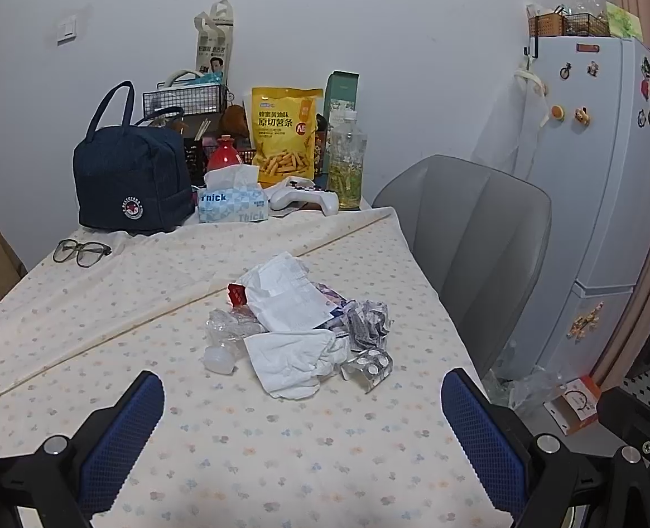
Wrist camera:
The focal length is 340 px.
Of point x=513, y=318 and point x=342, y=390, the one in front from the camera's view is point x=342, y=390.
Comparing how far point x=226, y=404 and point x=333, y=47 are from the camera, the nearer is point x=226, y=404.
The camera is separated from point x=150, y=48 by 0.904 metres.
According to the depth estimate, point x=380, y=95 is 1.099 metres from the camera.
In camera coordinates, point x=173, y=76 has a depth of 0.914 metres.
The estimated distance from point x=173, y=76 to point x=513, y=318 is 1.158 metres.
